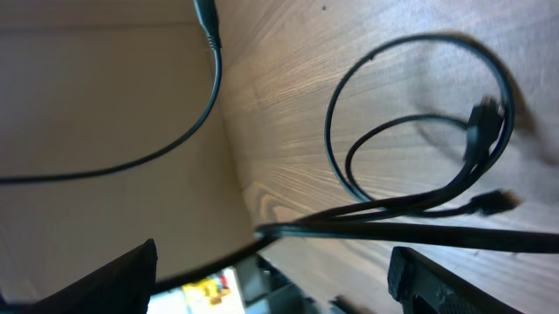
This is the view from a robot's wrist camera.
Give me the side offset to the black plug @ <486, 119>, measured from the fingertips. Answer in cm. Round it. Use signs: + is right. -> +15
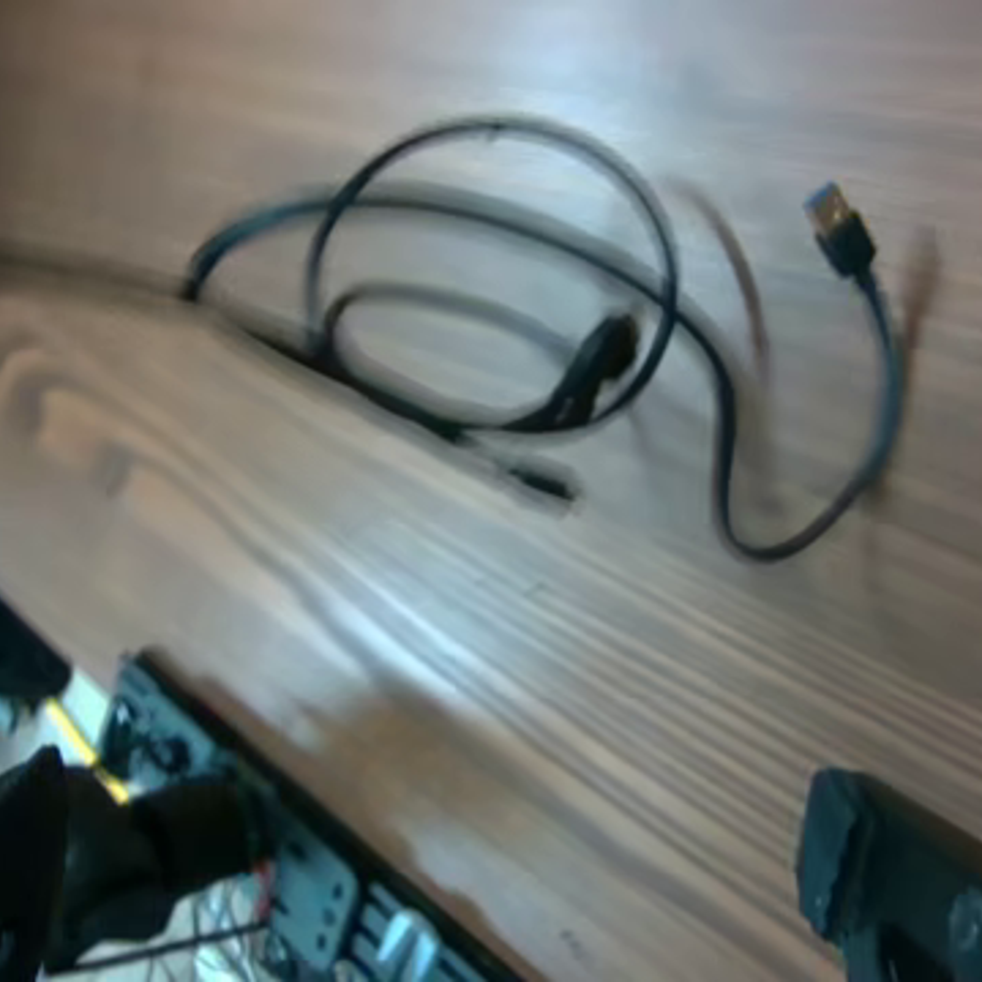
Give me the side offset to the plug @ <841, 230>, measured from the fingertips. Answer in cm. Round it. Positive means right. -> +14
